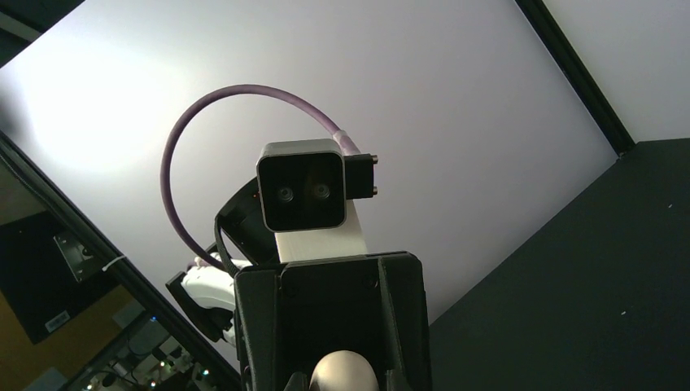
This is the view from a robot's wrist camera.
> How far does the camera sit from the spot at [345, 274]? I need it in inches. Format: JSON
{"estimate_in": 6.3}
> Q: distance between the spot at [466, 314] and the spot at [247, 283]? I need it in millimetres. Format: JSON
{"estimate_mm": 633}
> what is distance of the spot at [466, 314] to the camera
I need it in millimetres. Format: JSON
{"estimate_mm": 684}
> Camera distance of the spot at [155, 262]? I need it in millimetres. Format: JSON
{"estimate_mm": 734}
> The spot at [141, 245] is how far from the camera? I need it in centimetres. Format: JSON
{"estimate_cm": 72.9}
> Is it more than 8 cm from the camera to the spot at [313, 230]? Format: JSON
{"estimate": true}
